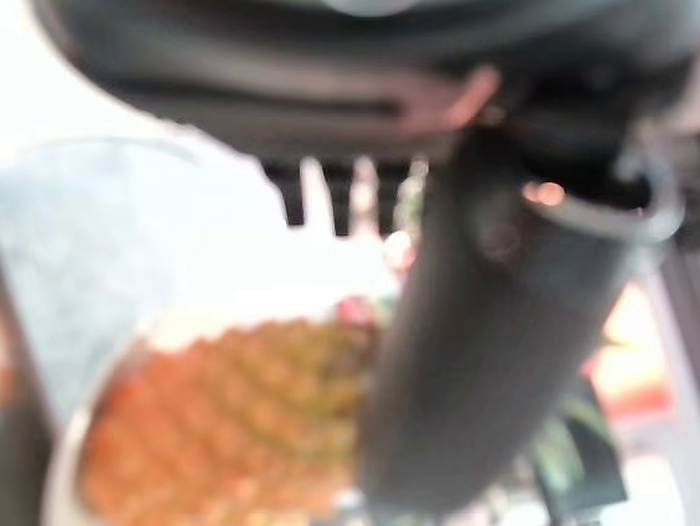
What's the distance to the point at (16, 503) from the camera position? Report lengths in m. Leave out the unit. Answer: 0.146
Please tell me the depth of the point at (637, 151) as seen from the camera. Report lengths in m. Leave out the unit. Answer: 0.055
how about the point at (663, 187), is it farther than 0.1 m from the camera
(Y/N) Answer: N
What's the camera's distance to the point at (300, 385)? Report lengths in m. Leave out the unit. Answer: 0.141
